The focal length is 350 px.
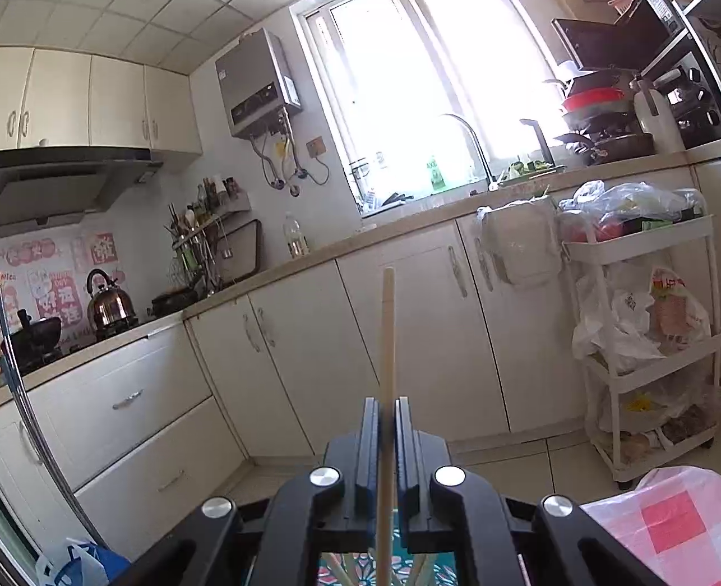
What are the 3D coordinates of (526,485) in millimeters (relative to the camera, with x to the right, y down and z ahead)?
(462, 534, 774)

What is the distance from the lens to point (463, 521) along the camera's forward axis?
0.060m

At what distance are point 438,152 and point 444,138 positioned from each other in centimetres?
7.4

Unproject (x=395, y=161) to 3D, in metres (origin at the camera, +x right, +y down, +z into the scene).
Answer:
(0.154, -0.616, 1.527)

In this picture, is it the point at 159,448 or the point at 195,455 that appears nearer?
the point at 159,448

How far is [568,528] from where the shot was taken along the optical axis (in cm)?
5.1

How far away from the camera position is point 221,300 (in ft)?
4.088

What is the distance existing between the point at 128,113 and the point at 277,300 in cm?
137.3

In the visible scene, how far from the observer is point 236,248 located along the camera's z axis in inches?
67.39

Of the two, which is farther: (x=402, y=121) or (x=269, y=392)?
(x=402, y=121)

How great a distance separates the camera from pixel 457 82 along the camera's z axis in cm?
135.4

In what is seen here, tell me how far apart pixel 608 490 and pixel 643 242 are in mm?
618

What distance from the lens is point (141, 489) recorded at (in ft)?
2.871

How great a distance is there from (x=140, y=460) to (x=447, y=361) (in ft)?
3.631

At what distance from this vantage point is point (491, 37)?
1247 mm

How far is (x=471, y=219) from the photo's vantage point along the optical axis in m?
0.874

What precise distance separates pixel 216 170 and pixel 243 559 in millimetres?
2049

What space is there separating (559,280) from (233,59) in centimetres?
183.9

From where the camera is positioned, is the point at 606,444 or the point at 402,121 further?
the point at 402,121

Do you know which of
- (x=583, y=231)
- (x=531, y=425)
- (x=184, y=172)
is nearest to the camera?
(x=583, y=231)

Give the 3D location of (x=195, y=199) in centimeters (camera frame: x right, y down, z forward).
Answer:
(-98.0, -56.7, 183.6)

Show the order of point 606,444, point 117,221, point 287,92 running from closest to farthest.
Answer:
point 606,444 → point 287,92 → point 117,221

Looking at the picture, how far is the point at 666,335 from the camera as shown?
596 mm
